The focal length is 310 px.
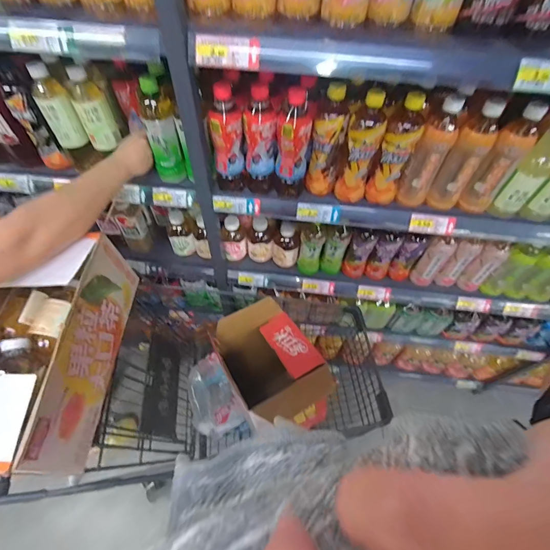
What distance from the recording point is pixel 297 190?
2.254 feet

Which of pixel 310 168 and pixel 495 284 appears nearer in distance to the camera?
pixel 310 168

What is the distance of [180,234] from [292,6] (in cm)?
60.5

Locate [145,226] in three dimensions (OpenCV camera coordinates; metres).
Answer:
(-0.391, -0.147, 0.936)

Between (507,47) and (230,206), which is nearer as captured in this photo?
(507,47)

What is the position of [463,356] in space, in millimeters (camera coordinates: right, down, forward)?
(753, 325, 1255)

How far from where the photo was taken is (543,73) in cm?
43.8

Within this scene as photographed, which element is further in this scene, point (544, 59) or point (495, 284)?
point (495, 284)

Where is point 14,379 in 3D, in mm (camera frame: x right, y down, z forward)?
(-398, 160, 475)

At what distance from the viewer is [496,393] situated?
145.4cm

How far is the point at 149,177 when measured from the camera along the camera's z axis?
0.694 metres

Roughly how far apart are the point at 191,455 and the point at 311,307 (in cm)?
61.4

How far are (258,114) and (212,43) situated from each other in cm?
13.2

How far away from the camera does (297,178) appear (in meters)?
0.649

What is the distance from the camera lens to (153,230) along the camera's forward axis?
0.964 meters

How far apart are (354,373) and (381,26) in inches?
36.90

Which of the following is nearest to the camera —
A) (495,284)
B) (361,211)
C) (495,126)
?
(495,126)

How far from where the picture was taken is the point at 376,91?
528 millimetres

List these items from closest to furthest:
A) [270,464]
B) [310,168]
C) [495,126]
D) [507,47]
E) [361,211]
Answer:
1. [270,464]
2. [507,47]
3. [495,126]
4. [310,168]
5. [361,211]

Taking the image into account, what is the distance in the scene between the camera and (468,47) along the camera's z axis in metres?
0.455

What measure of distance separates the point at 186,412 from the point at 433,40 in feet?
3.536

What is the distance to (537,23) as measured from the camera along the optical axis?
0.414 m

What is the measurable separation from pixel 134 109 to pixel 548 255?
1000 mm
